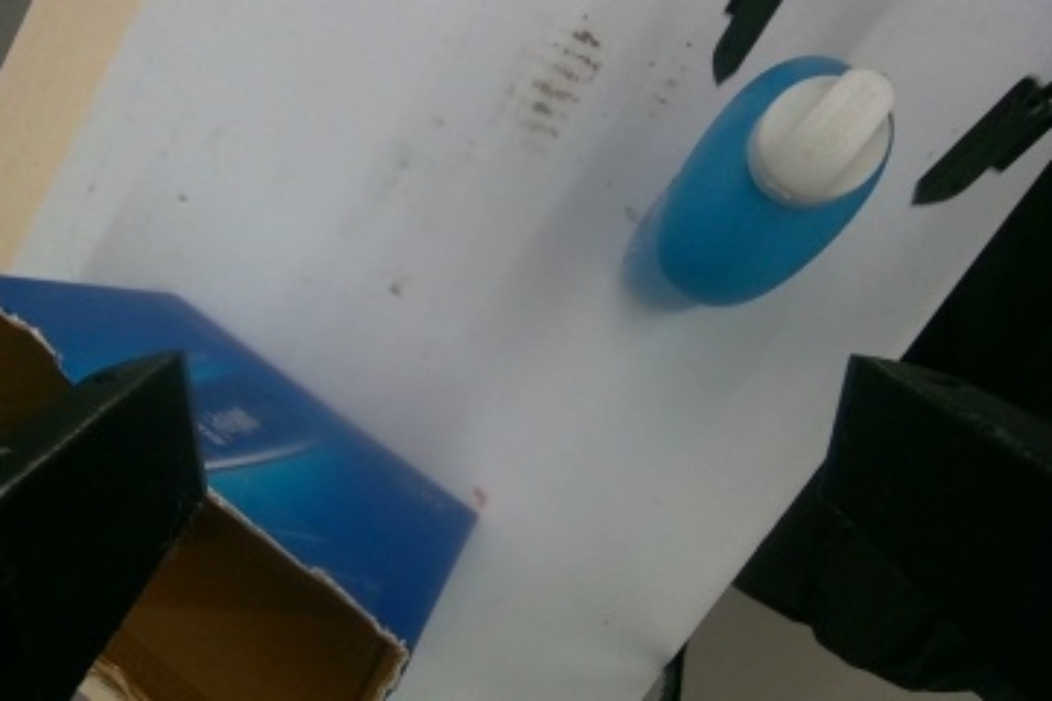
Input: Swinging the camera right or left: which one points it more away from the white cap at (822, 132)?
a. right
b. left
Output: b.
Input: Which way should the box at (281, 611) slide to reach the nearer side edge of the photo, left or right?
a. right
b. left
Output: b.
